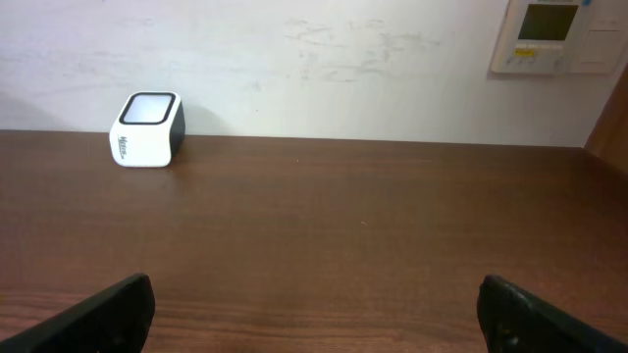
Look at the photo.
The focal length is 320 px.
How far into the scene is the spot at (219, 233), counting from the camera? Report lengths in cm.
37.2 cm
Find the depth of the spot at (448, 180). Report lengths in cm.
50.9 cm
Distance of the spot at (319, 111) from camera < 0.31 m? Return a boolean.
false
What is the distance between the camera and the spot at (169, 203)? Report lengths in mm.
422 mm
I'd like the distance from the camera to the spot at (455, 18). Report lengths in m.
0.538 m
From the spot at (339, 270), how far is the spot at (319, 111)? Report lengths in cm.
35.9 cm
